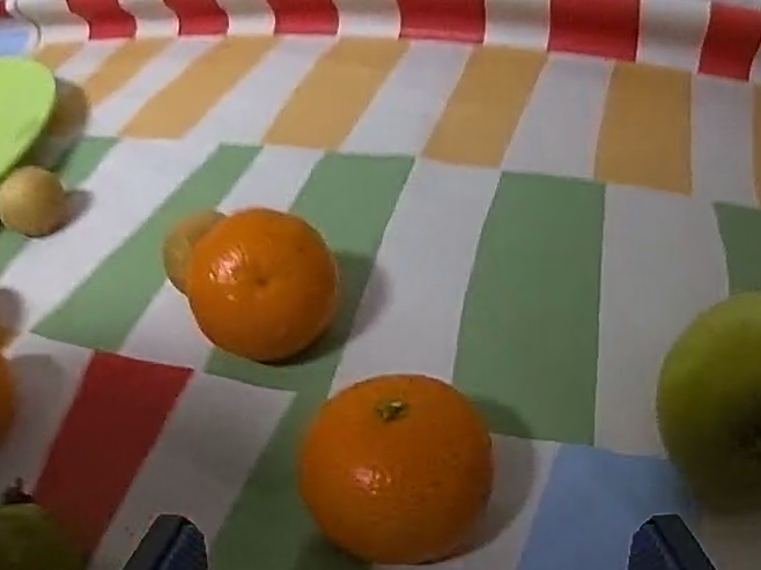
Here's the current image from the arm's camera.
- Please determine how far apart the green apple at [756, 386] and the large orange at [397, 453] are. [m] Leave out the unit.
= 0.075
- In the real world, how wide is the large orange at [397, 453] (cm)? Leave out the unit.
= 4.1
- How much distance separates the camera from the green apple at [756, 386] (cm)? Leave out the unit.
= 13.4
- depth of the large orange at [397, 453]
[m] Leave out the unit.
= 0.139
